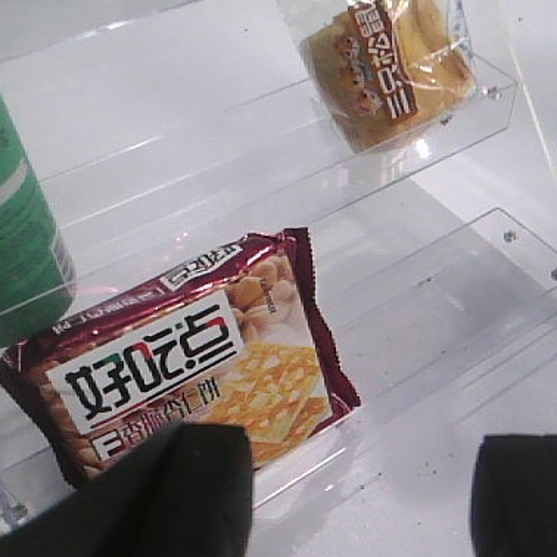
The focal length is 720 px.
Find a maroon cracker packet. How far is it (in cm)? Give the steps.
Location: (223, 342)
Edges: (52, 445), (320, 317)
Size in the image = sqrt((320 - 52)**2 + (445 - 317)**2) = 297 px
True size ~ 13.4 cm
Depth = focal length * true size / size in the image = 720 * 13.4 / 297 = 32.5 cm
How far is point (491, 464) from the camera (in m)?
0.10
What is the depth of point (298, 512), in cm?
38.5
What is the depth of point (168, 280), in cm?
32.5
